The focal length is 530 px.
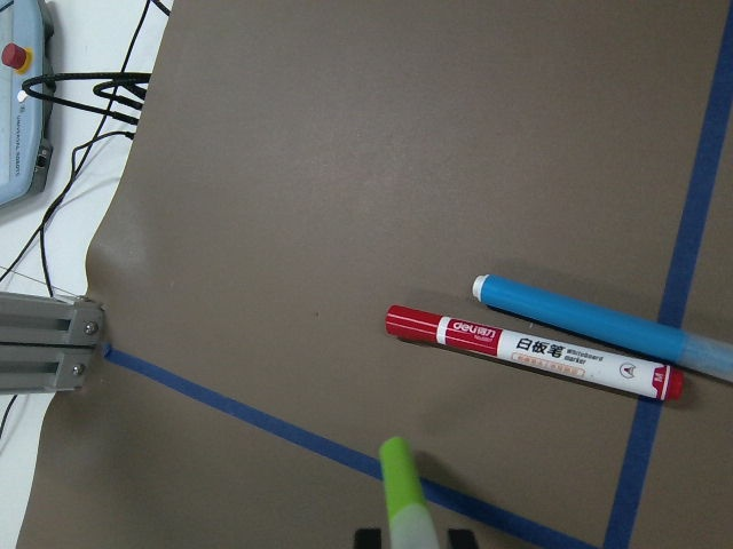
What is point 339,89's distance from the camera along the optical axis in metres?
0.349

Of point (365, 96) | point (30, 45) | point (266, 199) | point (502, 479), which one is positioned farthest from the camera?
point (30, 45)

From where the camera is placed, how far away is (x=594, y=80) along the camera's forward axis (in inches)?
10.90

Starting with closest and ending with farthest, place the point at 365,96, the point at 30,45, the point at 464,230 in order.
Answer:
the point at 464,230, the point at 365,96, the point at 30,45

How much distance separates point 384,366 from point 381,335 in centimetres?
1.8

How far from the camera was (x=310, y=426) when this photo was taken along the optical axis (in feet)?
1.044

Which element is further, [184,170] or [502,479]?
[184,170]

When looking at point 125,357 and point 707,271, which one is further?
point 125,357

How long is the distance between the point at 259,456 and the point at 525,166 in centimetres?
23.5

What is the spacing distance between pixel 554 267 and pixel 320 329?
0.467 ft

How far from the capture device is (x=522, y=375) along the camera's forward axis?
27.0cm

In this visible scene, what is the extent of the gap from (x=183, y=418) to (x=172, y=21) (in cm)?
31.9

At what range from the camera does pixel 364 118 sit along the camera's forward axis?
0.337 meters

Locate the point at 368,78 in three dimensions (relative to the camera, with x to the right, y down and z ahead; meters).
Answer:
(0.001, -0.125, 0.340)

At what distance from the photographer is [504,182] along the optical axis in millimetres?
290

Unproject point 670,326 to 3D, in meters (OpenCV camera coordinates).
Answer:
(0.138, 0.024, 0.239)

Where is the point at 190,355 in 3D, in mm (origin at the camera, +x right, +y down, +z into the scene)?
(-123, 58, 369)

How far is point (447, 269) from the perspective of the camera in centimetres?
29.7

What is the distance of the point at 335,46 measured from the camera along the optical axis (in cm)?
35.7

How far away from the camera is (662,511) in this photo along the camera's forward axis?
234mm

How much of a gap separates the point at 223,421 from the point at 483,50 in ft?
0.925

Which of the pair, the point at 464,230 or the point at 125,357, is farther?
the point at 125,357

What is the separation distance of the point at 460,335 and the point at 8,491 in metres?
0.596
